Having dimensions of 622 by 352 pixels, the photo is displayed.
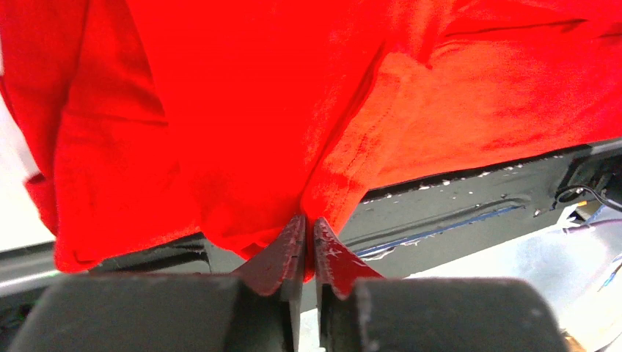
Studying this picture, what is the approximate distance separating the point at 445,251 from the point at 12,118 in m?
0.37

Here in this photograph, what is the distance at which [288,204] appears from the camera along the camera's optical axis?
0.17 m

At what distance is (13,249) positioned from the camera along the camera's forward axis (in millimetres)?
176

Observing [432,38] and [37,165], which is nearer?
[37,165]

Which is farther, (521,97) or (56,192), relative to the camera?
(521,97)

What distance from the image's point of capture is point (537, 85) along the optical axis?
269 millimetres

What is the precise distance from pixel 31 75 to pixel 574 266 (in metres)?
0.77

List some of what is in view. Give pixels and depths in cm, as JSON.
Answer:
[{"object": "red t-shirt", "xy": [257, 110], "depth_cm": 15.8}]

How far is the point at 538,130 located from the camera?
0.30m

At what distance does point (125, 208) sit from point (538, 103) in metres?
0.34

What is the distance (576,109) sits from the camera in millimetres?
310

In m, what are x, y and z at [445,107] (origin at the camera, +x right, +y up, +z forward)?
(0.102, 0.055, 0.241)

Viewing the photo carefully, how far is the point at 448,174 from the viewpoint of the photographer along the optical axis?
0.29 m

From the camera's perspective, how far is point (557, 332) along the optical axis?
0.100 feet

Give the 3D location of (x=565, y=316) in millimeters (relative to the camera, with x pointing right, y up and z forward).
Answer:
(595, -322, 732)

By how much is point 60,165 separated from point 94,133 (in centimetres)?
2.1

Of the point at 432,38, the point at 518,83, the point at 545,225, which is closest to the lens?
the point at 432,38

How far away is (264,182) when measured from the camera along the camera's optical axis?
6.52 inches
